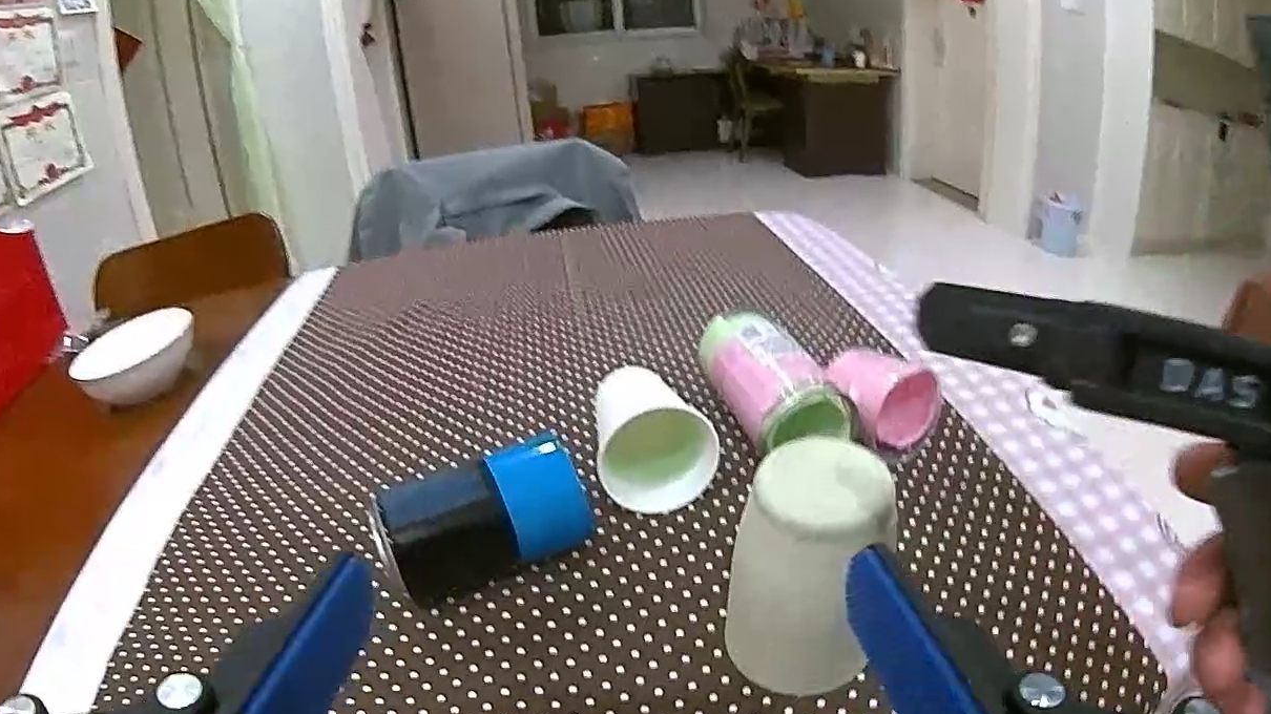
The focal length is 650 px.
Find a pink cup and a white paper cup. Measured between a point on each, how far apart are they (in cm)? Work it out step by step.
Pink cup: at (895, 395), depth ≈ 38.9 cm
White paper cup: at (655, 447), depth ≈ 39.2 cm
Difference across the image ≈ 16.0 cm
Depth difference = 39.2 - 38.9 = 0.3 cm
Straight-line distance = √(difference across the image² + depth difference²) = √(16.0² + 0.3²) = 16.0 cm
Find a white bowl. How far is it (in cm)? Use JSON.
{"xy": [119, 376], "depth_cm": 55.4}
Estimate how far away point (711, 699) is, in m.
0.276
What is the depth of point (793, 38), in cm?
468.8
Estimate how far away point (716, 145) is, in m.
4.864
